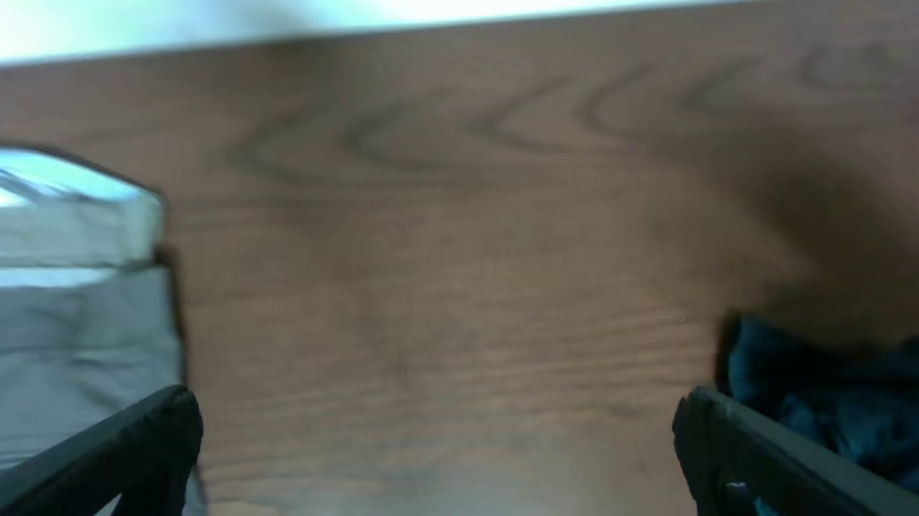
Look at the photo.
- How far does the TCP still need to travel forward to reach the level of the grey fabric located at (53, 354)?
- 0.163m
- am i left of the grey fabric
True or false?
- false
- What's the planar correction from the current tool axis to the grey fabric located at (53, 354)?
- 0.227m left, 0.120m down
